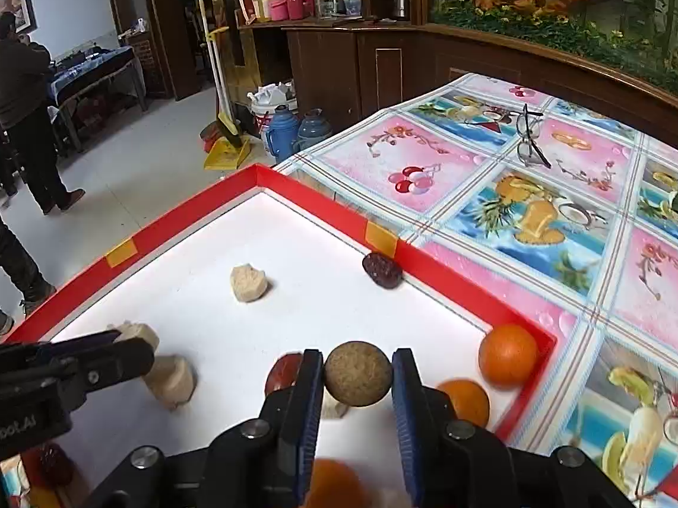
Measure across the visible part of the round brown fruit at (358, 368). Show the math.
Real size: about 2.2 cm
Opposite edges: (358, 340), (358, 407)
Size in the image = 407 - 340 = 67 px
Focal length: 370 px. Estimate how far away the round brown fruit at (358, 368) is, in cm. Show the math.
Depth = focal length * real size / size in the image = 370 * 2.2 / 67 = 12.1 cm
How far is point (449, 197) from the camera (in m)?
0.290
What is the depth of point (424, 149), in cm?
34.4
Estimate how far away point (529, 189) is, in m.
0.297
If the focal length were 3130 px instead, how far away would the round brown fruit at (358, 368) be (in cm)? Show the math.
Depth = focal length * real size / size in the image = 3130 * 2.2 / 67 = 102.8 cm
